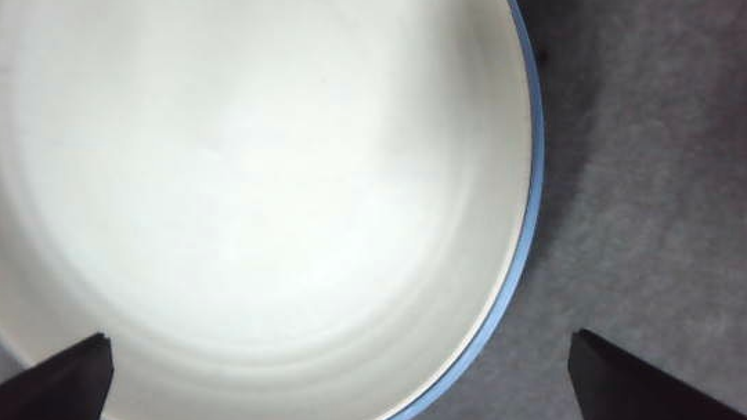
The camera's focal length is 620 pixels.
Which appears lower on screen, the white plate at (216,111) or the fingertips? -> The fingertips are lower in the shot.
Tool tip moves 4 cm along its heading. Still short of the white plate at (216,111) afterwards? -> yes
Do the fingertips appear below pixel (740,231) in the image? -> Yes.
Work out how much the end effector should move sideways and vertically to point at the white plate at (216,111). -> That's 4.3 cm to the left and 2.5 cm up.
